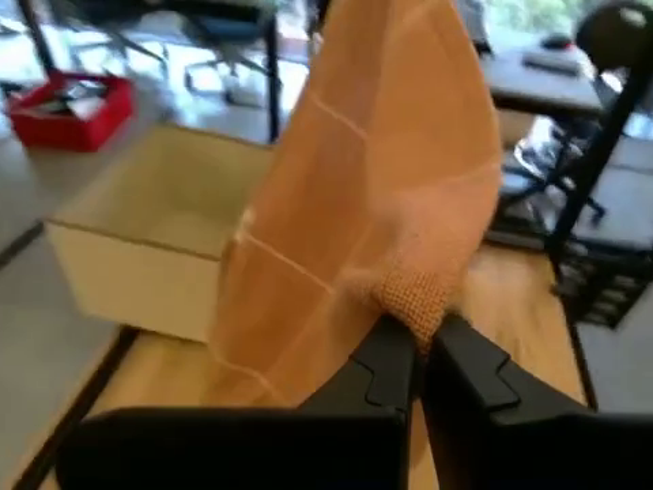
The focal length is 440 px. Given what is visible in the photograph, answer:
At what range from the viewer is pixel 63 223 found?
2.056 ft

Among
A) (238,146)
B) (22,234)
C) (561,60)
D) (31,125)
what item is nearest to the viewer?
(238,146)

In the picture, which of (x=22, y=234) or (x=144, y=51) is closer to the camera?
(x=22, y=234)

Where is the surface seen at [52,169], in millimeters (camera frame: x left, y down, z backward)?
(1394, -385, -2360)

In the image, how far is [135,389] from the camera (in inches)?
25.84

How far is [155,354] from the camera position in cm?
70.2

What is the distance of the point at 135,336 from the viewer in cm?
72.7

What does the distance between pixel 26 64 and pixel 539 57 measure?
340.0 centimetres

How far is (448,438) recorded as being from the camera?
0.245 ft

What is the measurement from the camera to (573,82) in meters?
1.048

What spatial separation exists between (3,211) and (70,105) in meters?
0.823

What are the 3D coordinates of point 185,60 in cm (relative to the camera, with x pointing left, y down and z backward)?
(105.2, -138.8, -341.2)

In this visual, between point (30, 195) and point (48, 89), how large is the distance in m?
0.898

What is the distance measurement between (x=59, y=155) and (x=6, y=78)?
103.0 cm

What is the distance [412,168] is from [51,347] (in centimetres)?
173.7

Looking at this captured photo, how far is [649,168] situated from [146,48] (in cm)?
358.7

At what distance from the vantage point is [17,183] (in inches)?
88.87

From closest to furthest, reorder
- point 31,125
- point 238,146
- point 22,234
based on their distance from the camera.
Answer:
point 238,146
point 22,234
point 31,125

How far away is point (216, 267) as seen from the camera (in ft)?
1.911

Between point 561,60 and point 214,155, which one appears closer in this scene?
point 214,155

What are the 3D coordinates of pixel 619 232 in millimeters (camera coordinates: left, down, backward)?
(-1510, -67, -2137)

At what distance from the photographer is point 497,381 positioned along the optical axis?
0.208 feet
